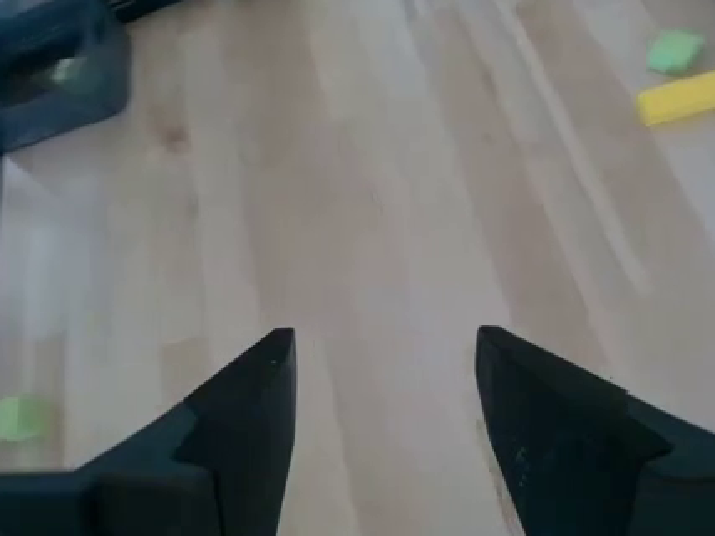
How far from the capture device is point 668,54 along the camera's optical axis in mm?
428

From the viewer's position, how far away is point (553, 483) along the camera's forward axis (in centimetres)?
7.6

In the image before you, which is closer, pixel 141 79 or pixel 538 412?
pixel 538 412

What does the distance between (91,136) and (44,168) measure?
63 mm

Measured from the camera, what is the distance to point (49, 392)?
0.464 meters

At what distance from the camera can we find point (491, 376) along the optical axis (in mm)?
97

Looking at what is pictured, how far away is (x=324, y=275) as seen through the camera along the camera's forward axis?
0.441 m

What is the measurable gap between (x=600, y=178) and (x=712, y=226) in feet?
0.265

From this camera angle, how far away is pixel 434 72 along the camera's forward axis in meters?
0.488

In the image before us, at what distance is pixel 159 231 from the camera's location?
1.641ft

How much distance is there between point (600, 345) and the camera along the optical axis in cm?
36.9

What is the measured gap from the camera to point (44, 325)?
494 mm

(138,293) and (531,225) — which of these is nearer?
(531,225)

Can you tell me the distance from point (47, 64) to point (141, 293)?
1.175 ft

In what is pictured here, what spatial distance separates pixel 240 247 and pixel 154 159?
151 mm

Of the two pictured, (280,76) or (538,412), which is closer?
(538,412)

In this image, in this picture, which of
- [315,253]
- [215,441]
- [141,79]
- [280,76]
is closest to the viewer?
[215,441]

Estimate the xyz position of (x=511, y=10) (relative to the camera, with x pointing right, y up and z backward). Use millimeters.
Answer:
(140, 234, -492)

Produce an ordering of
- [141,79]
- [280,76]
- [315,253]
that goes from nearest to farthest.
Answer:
[315,253] → [280,76] → [141,79]

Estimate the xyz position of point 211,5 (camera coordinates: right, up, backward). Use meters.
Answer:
(-0.166, 0.298, -0.603)

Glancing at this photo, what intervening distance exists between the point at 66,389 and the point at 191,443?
47.1cm

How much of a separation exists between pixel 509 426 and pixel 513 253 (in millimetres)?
333

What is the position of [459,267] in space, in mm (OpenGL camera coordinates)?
(77, 1, -415)
